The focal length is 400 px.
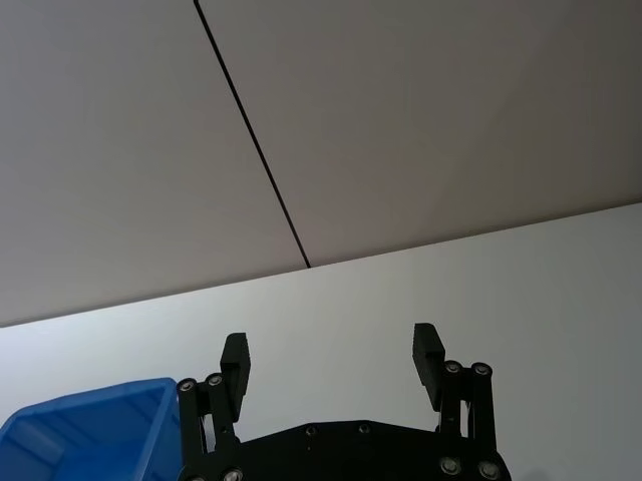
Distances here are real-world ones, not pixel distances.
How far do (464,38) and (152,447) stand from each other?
436 mm

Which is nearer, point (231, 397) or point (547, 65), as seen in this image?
point (231, 397)

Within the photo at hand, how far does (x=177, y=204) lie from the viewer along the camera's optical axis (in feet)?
1.625

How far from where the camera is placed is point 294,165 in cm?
44.7

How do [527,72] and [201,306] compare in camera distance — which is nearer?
[527,72]

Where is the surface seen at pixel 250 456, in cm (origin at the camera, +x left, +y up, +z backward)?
(1.9, -6.0, -11.0)

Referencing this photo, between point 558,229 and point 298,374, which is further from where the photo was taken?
point 558,229

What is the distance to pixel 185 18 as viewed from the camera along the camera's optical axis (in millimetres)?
368

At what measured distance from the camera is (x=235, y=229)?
510 millimetres

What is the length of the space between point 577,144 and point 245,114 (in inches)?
13.52

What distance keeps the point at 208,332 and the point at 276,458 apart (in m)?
0.407

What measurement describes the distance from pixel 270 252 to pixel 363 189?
6.08 inches

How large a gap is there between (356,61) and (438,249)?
0.237 metres

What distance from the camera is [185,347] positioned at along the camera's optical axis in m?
0.485

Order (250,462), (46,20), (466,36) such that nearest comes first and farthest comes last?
(250,462) < (466,36) < (46,20)

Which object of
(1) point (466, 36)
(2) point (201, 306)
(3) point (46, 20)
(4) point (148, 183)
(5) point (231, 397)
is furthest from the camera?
(2) point (201, 306)

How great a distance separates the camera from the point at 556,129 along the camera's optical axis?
0.391m

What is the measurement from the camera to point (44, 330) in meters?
0.605

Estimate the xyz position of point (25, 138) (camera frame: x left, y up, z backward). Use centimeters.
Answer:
(34.3, 12.0, -46.0)

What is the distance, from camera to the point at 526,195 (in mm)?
438

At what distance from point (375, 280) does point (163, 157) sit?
0.288 meters

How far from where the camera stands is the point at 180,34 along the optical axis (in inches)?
14.82

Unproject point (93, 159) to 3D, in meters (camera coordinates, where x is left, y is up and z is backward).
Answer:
(0.268, 0.097, -0.468)
